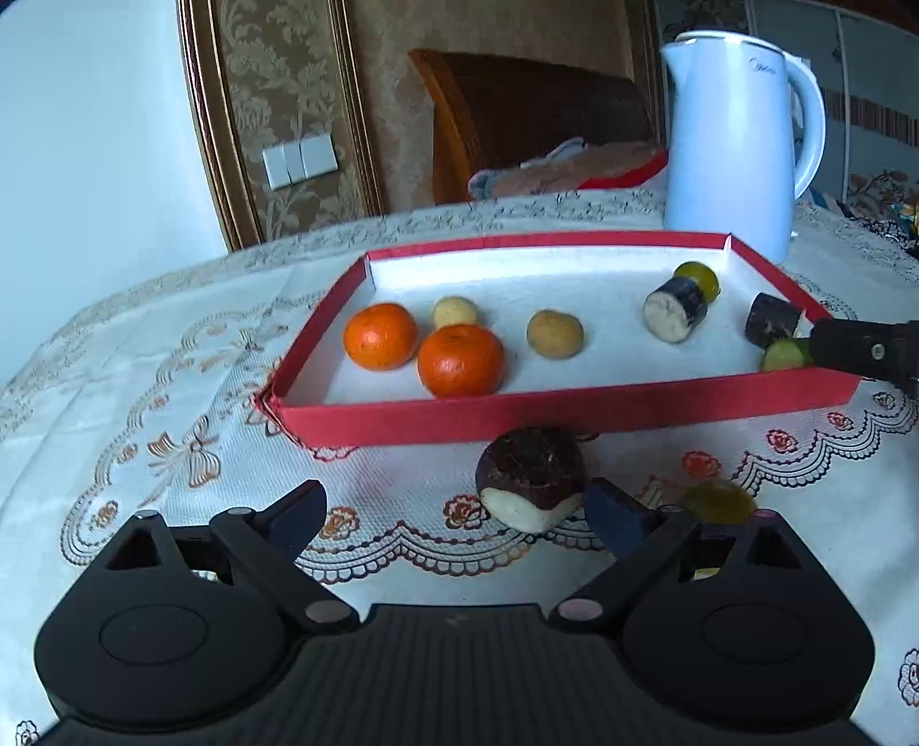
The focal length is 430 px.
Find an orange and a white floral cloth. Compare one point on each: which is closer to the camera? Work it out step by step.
Orange: pixel (460, 361), depth: about 20.7 cm
White floral cloth: pixel (132, 410), depth: about 26.1 cm
Comparison: 20.7 < 26.1
Closer to the camera: orange
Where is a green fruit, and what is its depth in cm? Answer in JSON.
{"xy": [706, 280], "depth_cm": 25.2}
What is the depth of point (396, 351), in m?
0.240
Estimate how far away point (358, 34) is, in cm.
82.8
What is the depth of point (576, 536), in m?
0.152
